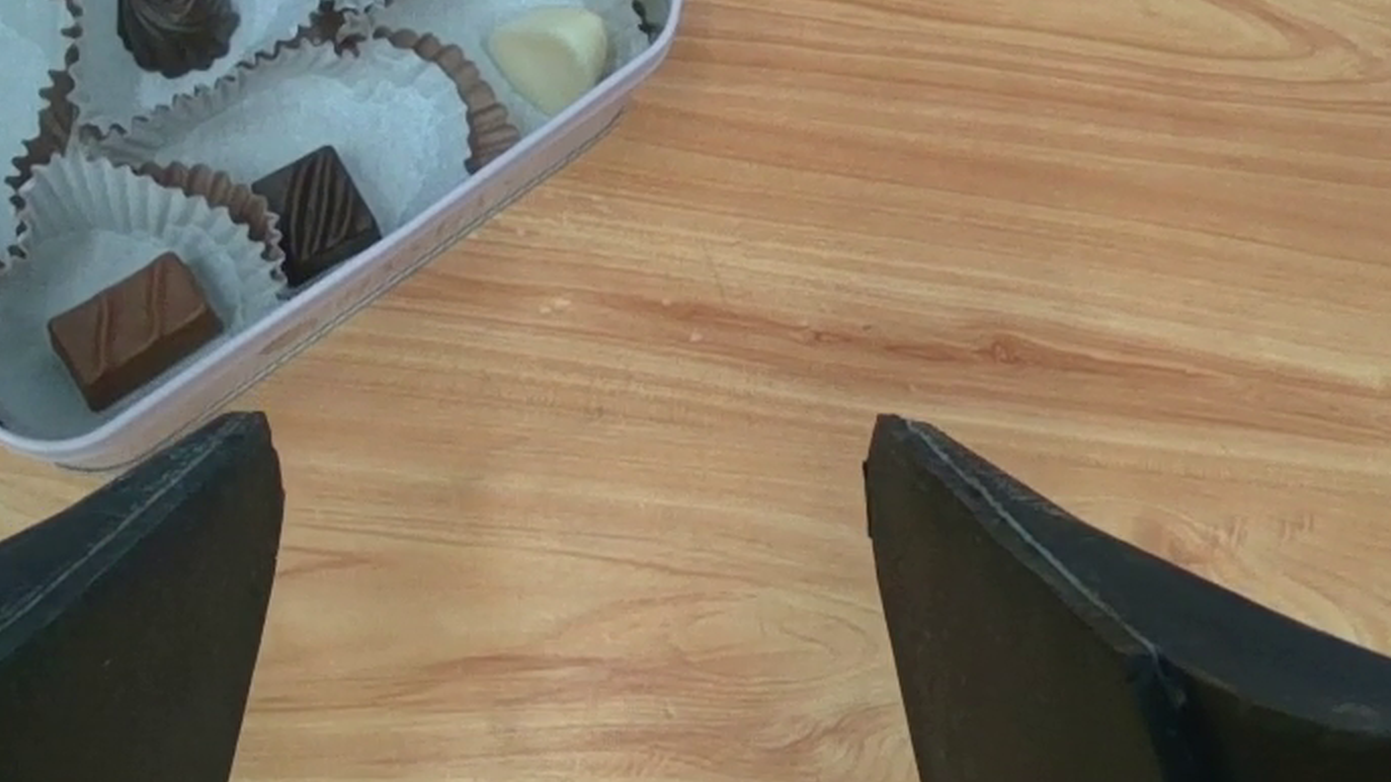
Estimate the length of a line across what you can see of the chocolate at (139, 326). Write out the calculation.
Physical span ≈ 3.4 cm
Endpoints: (66, 371), (202, 290)
Apparent span = sqrt((202 - 66)^2 + (371 - 290)^2) = 158 px
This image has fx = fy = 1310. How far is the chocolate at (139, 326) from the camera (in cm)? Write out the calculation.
Depth = focal length * physical span / apparent span = 1310 * 3.4 / 158 = 28.2 cm
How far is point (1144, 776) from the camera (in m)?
0.073
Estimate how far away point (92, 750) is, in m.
0.096
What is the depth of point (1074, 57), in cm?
38.9
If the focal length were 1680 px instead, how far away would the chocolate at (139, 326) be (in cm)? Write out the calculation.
Depth = focal length * physical span / apparent span = 1680 * 3.4 / 158 = 36.2 cm
